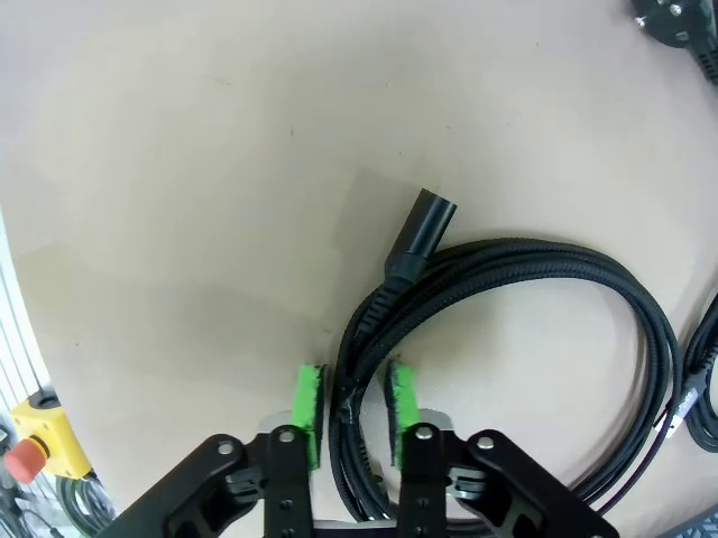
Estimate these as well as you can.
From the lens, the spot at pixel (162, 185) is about 143 mm away.
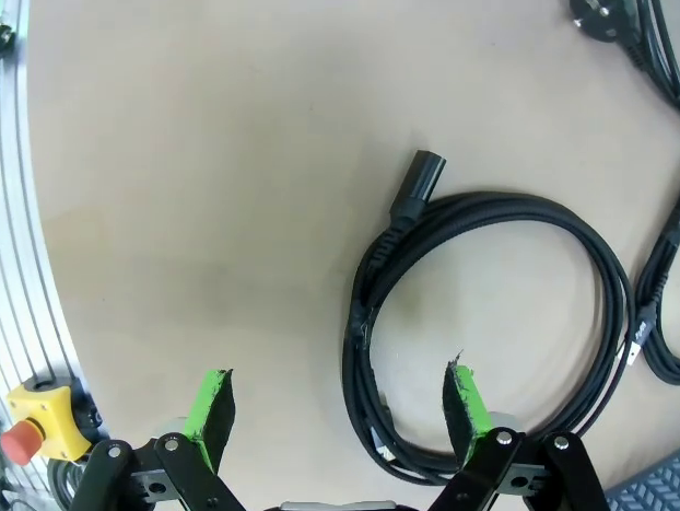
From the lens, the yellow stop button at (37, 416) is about 282 mm away.
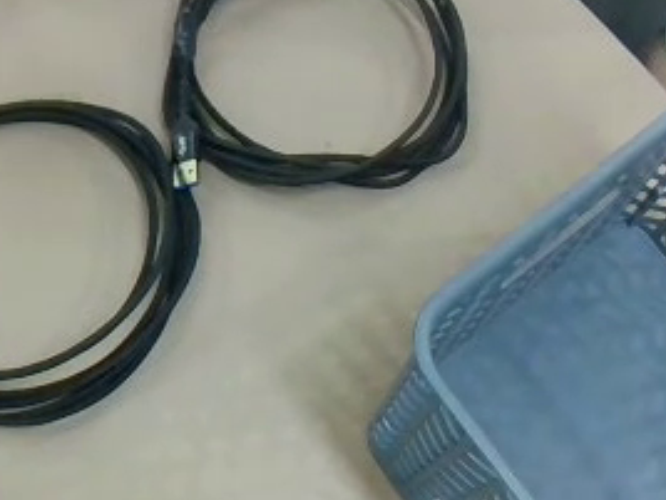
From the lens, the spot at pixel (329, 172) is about 444 mm away.
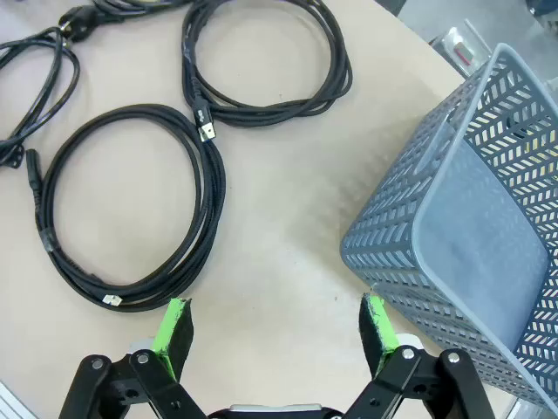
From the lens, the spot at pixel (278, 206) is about 261 mm away.
